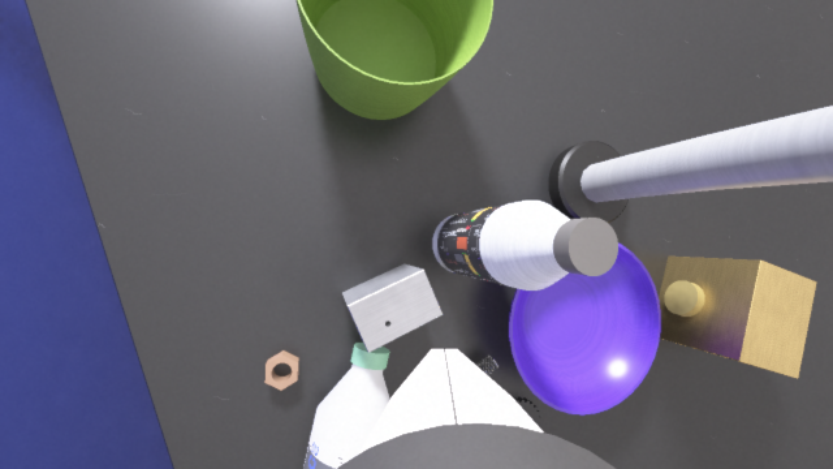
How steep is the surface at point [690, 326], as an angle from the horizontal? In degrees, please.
90°
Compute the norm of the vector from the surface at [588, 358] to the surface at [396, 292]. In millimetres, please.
244 millimeters
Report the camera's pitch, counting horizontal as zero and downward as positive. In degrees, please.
75°
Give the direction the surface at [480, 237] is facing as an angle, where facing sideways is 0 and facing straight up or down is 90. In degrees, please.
0°
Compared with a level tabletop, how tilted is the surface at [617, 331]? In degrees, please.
41°
